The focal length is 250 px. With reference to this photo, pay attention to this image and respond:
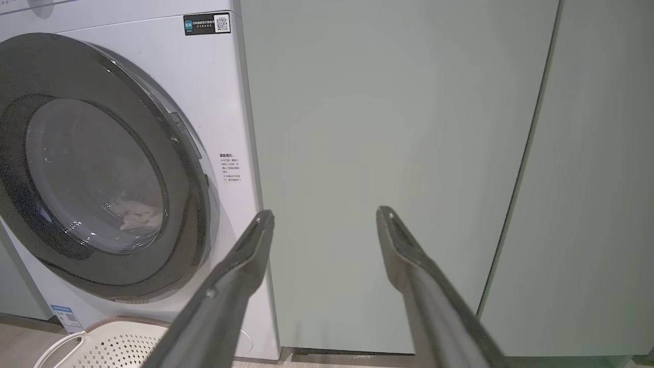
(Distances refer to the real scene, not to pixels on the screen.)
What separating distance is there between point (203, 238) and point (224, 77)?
0.25m

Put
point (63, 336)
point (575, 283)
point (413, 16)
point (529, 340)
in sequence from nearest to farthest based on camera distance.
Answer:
point (413, 16) → point (575, 283) → point (529, 340) → point (63, 336)

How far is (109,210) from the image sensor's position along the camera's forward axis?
0.55m

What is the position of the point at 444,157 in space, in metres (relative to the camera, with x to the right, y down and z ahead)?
(0.179, -0.039, 0.371)

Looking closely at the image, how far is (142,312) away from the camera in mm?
547

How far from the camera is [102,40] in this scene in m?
0.35

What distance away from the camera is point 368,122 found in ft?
1.18

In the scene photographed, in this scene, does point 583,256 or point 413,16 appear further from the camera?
point 583,256

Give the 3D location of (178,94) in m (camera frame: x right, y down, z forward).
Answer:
(-0.215, -0.131, 0.363)

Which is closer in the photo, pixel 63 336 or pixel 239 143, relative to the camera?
pixel 239 143

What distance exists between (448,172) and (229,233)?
380 millimetres

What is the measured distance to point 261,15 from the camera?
31.6 centimetres

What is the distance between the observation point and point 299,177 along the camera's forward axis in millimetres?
397

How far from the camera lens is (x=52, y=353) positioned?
0.45 metres

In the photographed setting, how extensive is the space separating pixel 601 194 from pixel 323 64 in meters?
0.48

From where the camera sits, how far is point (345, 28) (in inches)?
12.41

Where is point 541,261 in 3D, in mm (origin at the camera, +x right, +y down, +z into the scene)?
(384, 137, 426)

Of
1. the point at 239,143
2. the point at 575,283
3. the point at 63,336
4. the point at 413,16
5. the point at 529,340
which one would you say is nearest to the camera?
the point at 413,16

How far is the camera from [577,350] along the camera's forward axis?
0.50m

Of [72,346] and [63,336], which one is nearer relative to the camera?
[72,346]

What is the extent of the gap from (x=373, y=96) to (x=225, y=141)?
23.0 cm

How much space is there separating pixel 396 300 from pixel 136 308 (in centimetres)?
56.5

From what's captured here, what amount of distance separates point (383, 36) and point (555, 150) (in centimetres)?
30.2
